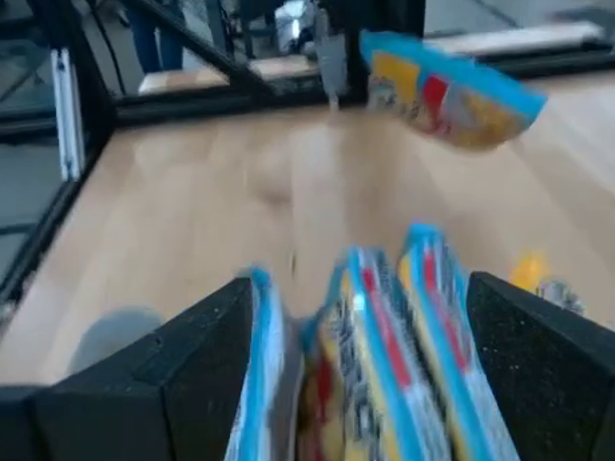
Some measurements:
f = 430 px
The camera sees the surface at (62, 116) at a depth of 50.2cm.
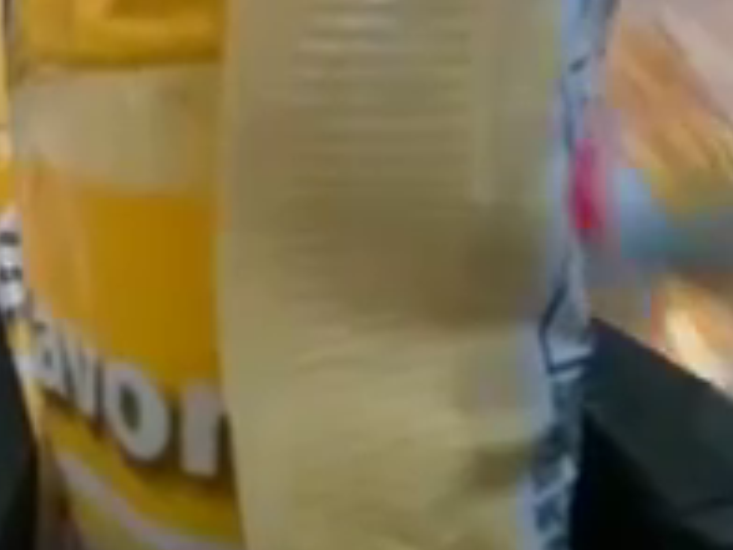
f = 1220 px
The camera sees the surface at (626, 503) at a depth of 7.1cm.
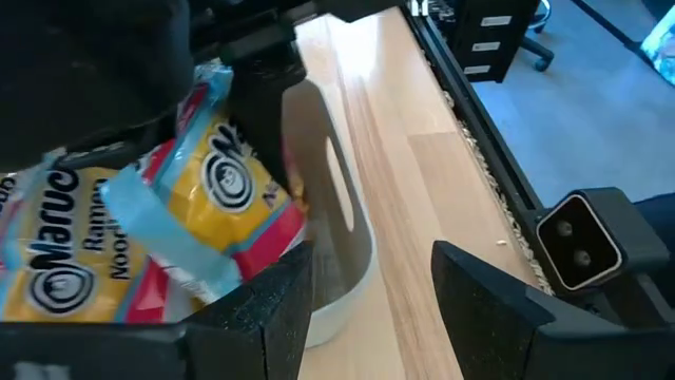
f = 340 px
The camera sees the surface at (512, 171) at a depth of 26.0cm.
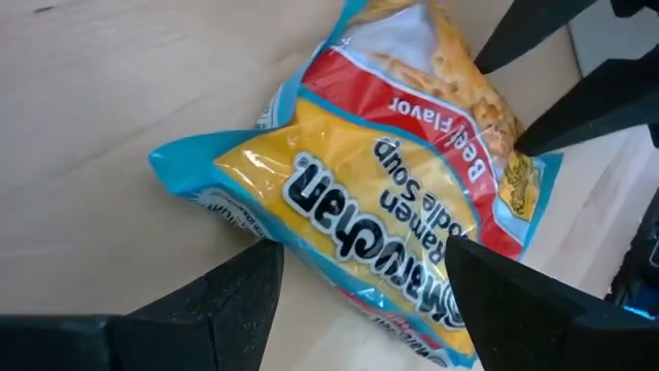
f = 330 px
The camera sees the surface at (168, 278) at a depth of 9.9cm.
